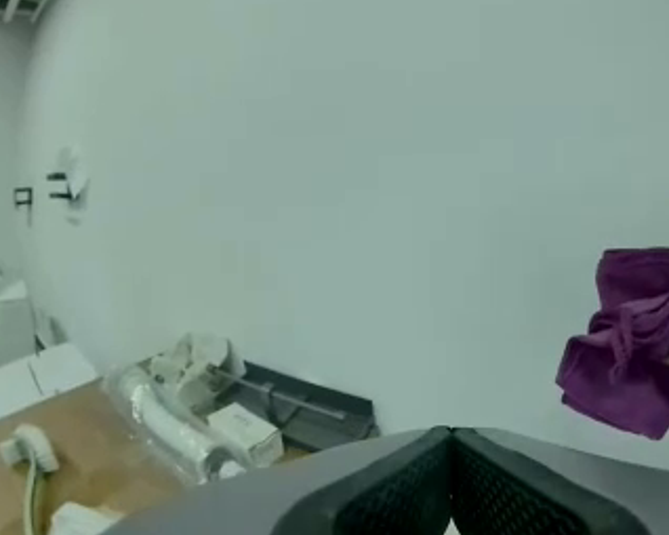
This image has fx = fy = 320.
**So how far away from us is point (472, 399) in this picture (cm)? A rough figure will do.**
41 centimetres

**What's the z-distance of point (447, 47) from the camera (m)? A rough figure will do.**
0.37 metres

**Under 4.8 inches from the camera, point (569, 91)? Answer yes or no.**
no

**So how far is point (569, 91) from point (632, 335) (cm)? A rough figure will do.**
34 centimetres

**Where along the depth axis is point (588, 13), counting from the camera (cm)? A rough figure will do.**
26 centimetres

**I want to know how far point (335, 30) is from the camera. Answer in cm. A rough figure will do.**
47 centimetres

